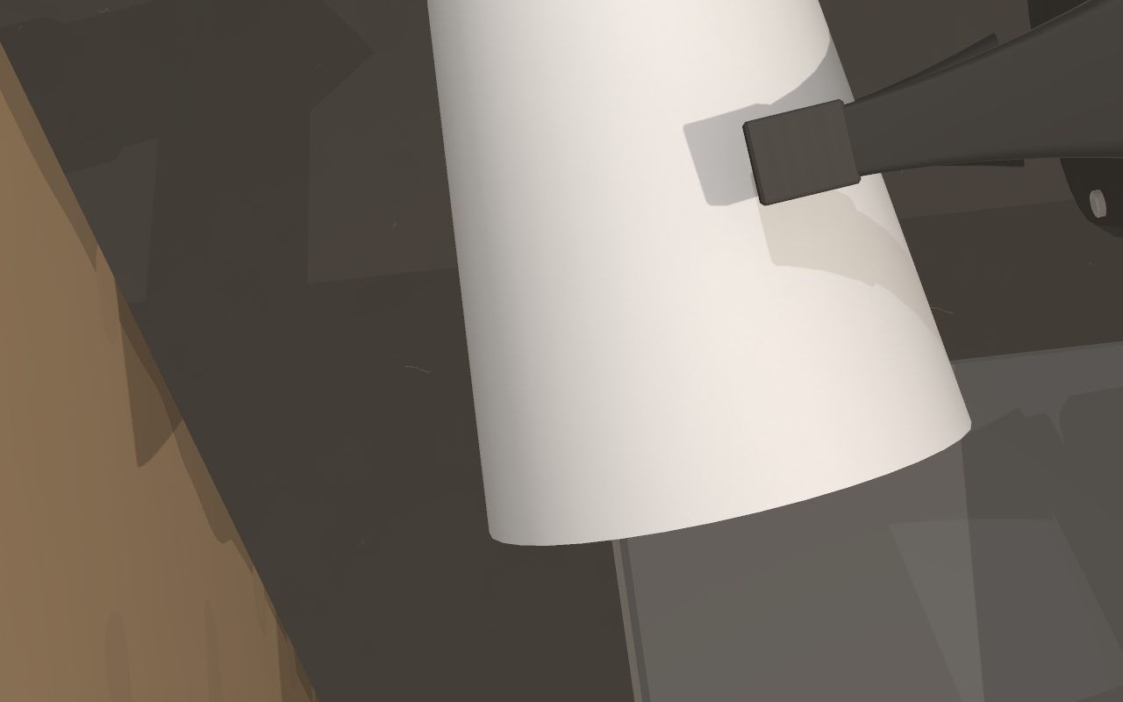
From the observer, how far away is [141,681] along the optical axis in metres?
0.430

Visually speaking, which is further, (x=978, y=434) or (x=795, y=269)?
(x=978, y=434)

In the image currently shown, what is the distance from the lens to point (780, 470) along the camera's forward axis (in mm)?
298

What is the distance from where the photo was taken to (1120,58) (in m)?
0.279

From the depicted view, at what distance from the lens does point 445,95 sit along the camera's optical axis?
1.064 ft

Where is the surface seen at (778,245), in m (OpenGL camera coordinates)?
(0.034, 0.016, -0.301)

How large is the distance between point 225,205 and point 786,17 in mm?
1061

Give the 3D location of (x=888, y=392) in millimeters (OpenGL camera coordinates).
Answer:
(52, -7, -306)

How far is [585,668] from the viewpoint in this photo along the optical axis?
1217mm

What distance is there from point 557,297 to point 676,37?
0.146 ft

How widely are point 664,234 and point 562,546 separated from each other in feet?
3.144

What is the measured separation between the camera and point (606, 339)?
0.302 metres

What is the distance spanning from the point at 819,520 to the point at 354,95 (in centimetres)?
90.1

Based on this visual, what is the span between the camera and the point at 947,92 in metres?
0.284

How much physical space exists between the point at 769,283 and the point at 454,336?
1007 mm

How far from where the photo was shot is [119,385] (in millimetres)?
445

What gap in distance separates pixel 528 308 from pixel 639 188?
0.089 ft

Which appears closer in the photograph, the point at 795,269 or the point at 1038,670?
the point at 795,269

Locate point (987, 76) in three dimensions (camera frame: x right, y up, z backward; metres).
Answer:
(0.062, 0.040, -0.283)

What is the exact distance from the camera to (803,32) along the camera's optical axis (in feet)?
1.028
